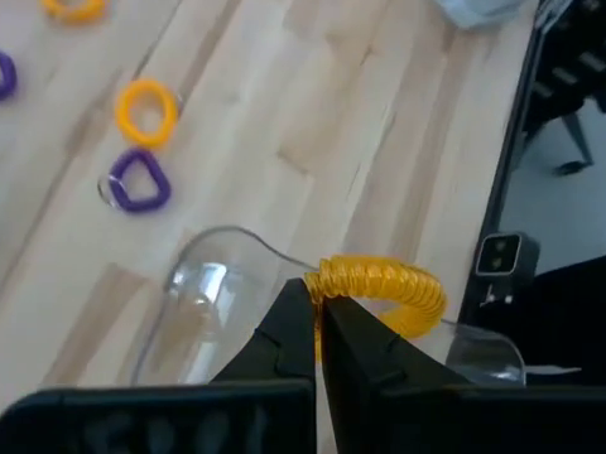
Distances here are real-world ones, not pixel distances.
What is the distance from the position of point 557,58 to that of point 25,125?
72.4 cm

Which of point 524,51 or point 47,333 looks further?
point 524,51

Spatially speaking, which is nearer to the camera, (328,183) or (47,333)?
(47,333)

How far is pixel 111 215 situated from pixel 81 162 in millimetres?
47

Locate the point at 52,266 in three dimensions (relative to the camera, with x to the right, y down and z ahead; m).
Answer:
(-0.185, 0.029, 0.291)

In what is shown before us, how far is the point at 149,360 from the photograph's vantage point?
1.006ft

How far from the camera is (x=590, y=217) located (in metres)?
1.59

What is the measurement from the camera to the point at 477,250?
1.400 ft

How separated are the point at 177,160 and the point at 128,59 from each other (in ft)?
0.31

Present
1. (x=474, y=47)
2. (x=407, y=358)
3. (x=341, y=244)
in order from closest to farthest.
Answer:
(x=407, y=358) → (x=341, y=244) → (x=474, y=47)

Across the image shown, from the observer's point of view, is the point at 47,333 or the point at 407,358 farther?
the point at 47,333

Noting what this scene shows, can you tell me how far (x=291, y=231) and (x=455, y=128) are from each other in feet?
0.74

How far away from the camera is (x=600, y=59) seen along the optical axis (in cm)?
62.8

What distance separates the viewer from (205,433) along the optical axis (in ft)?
0.12

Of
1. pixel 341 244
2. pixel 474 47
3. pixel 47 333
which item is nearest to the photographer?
pixel 47 333

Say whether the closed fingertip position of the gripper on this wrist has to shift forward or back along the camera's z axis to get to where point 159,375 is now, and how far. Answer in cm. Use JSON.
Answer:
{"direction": "forward", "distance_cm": 19.8}

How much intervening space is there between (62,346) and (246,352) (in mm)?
282

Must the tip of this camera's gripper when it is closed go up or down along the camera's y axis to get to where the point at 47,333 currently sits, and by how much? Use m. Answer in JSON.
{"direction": "down", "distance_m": 0.057}

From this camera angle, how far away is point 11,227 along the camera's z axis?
0.934 ft

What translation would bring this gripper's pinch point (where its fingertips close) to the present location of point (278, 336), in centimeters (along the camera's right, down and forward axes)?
(-0.9, 0.0, -3.5)

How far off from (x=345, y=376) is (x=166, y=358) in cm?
27.2

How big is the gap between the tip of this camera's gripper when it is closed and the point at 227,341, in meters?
0.24

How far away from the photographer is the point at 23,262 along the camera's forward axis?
284mm

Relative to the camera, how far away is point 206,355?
1.057ft

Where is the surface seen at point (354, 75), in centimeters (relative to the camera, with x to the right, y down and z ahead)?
(5.1, -15.2, 41.3)

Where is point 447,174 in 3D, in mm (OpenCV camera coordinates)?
(151, -55, 437)

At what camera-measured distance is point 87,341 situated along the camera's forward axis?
0.29 meters
